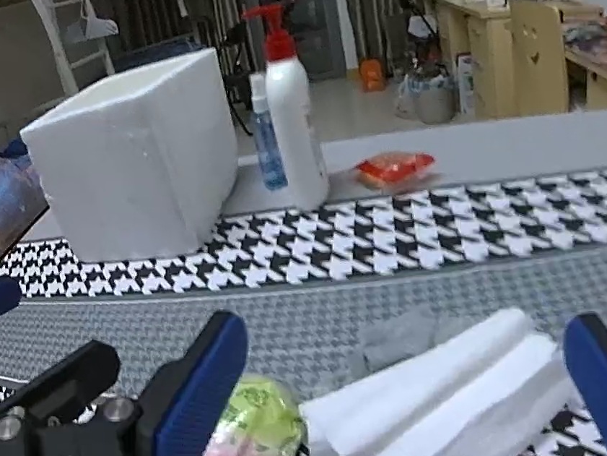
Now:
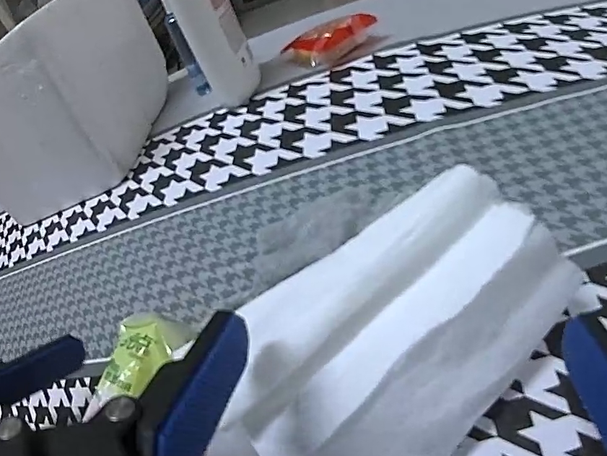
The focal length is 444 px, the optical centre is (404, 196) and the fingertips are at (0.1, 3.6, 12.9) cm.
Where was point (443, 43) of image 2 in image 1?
[487, 192]
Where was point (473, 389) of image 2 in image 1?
[510, 444]
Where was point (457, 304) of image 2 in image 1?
[508, 391]
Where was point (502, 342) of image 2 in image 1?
[530, 417]
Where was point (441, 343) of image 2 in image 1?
[496, 413]
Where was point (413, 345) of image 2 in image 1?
[480, 412]
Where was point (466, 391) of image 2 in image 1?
[506, 444]
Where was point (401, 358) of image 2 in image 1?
[473, 419]
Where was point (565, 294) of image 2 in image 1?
[566, 394]
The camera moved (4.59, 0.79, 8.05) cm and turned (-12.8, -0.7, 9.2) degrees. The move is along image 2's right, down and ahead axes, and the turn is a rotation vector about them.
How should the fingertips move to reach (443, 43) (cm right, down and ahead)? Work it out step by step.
Match in image 1: (487, 192)
Lens distortion: small
Without the rotation = (487, 192) rotated by (12.8, 0.7, -9.2) degrees = (485, 77)
Parallax in x = 485 - 443 = 42 px
Pixels from centre = 485 - 404 = 81 px
Depth = (focal length × move right - pixels from centre × move ahead) / parallax = (444 × 4.59 - 81 × 8.05) / 42 = (2037.96 - 652.05) / 42 = 1385.91 / 42 = 33.0 cm
Right of the camera ≈ 3.0 cm
Down from the camera ≈ -11.9 cm
From the fingertips = (right, down, depth) - fingertips = (3.0, -11.9, 33.0) - (0.1, 3.6, 12.9) = (2.9, -15.5, 20.1) cm
Between the fingers? no
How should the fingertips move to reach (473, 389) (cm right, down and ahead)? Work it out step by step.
Match in image 1: (510, 444)
Lens distortion: too large to triangulate
Estimated depth ≈ 12.0 cm
Right of the camera ≈ 2.0 cm
Down from the camera ≈ 5.7 cm
From the fingertips = (right, down, depth) - fingertips = (2.0, 5.7, 12.0) - (0.1, 3.6, 12.9) = (1.9, 2.1, -0.9) cm
Between the fingers? maybe
